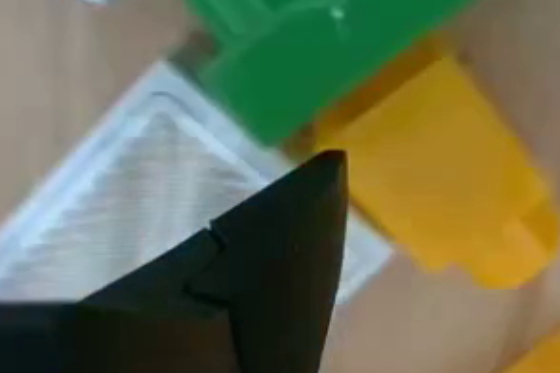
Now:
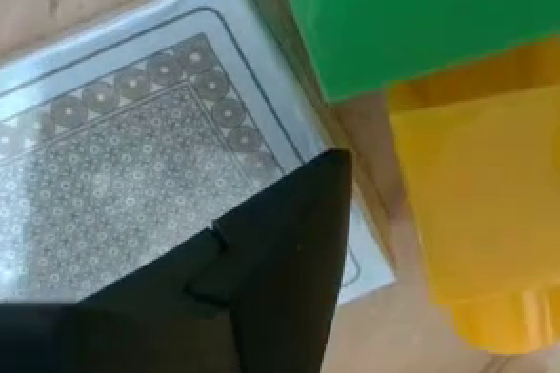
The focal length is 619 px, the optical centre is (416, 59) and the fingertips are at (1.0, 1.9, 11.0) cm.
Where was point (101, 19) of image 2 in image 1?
[92, 128]
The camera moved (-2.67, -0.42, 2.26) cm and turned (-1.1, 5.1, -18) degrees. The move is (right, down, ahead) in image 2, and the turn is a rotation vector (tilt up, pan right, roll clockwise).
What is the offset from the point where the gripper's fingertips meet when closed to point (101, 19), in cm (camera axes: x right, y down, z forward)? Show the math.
Match in image 1: (92, 128)
Lens distortion: small
Without the rotation = (92, 128) rotated by (1.1, -5.1, 18) degrees = (15, 2)
Disparity in x = 15 − 101 = -86 px
Pixels from centre = 15 − 416 = -401 px
Depth = (focal length × move right − pixels from centre × move ahead) ÷ disparity = (619 × (-2.67) − (-401) × 2.26) ÷ (-86) = (-1652.73 − (-906.26)) ÷ (-86) = -746.47 ÷ (-86) = 8.7 cm
Right of the camera = (x − centre x) × depth ÷ focal length = (101 − 416) × 8.7 ÷ 619 = -4.4 cm
Down from the camera = (y − centre y) × depth ÷ focal length = (19 − 59) × 8.7 ÷ 619 = -0.6 cm
From the fingertips = (right, down, depth) − fingertips = (-4.4, -0.6, 8.7) − (1.0, 1.9, 11.0) = (-5.4, -2.5, -2.3) cm
Would the fingertips close on that exact spot? no
